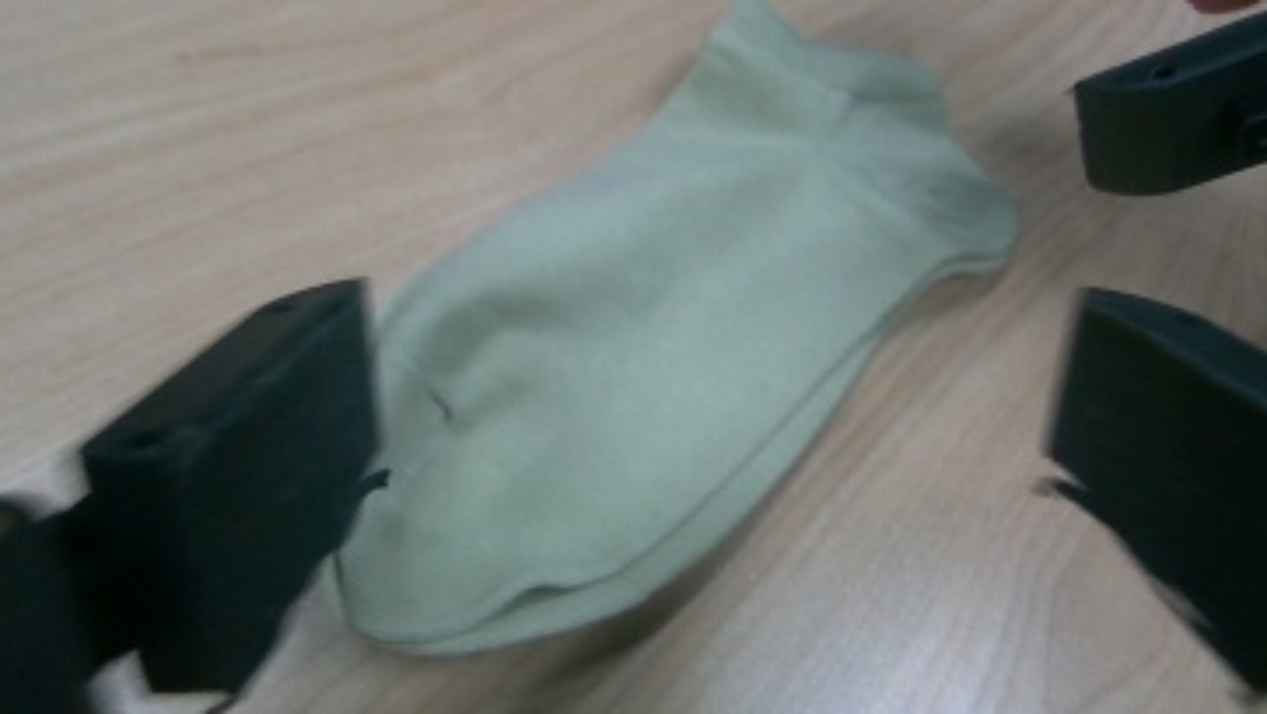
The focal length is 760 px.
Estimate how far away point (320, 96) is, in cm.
18.1
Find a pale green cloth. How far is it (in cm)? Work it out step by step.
Location: (621, 355)
Opposite edges: (521, 212), (761, 490)
Size in pixels = √((761 − 521)² + (490 − 212)²) = 367 px
Real size ≈ 7.5 cm
Depth = focal length × real size ÷ size in pixels = 760 × 7.5 ÷ 367 = 15.5 cm
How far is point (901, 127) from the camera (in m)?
0.216
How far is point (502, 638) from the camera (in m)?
0.121
